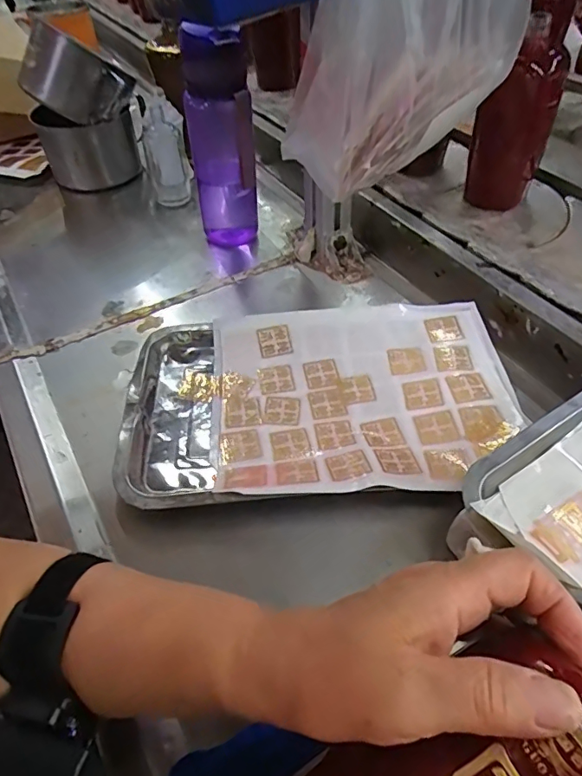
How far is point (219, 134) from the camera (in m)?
0.53
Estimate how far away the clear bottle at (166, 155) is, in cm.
67.1
